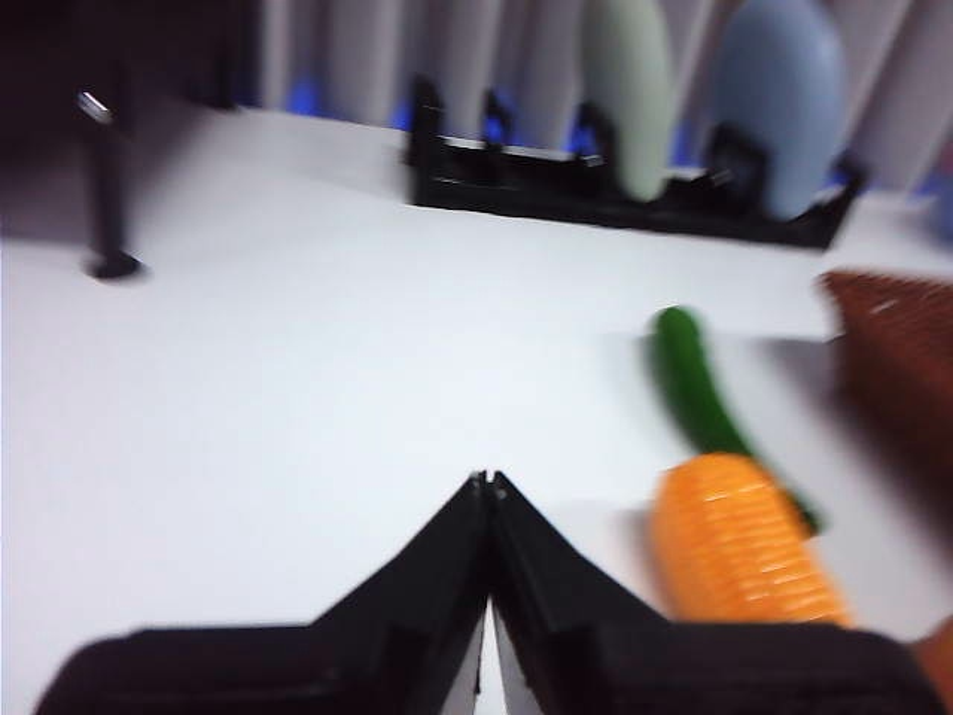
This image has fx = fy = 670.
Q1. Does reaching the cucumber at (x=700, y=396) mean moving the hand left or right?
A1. right

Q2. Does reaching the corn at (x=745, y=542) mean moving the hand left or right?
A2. right

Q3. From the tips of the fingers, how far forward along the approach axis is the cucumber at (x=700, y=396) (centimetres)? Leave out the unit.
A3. 21

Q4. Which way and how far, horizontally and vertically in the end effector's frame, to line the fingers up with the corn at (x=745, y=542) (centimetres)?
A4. right 9, then down 7

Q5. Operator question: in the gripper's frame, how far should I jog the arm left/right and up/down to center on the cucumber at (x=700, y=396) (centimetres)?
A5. right 11, then down 7

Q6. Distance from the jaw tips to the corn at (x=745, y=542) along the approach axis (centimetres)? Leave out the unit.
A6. 8

